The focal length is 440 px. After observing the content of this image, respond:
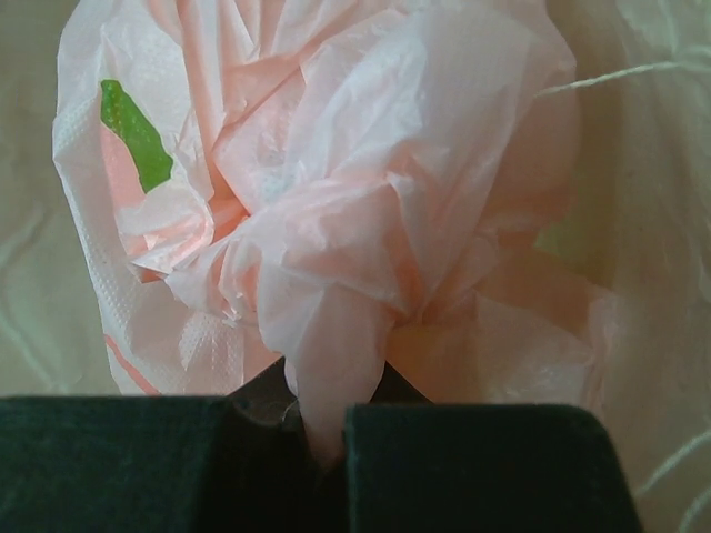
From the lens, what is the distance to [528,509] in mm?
30

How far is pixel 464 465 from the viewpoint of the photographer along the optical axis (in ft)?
0.103

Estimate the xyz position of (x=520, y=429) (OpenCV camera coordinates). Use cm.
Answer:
(1.2, 1.2, 3.3)

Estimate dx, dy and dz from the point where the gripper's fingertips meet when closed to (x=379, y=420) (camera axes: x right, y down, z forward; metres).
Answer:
(0.008, -0.007, -0.116)

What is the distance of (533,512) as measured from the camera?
0.029m

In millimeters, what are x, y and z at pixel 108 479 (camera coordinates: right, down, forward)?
(-18, 15, 30)

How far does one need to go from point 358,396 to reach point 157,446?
5.6 cm

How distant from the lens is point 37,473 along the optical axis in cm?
3.0

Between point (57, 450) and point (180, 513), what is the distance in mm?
11

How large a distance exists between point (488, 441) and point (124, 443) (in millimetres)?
27

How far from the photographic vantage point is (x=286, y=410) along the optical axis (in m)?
0.073

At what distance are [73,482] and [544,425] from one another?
0.034 metres

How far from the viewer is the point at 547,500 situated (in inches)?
1.18

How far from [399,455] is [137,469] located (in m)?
0.019

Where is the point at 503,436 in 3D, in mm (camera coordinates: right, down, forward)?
(11, 12, 33)

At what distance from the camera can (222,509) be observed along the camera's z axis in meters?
0.030

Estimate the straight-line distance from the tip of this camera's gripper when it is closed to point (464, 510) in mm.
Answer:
120

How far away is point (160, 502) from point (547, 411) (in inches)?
1.13

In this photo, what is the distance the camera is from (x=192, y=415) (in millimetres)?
33

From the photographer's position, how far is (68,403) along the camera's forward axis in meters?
0.034
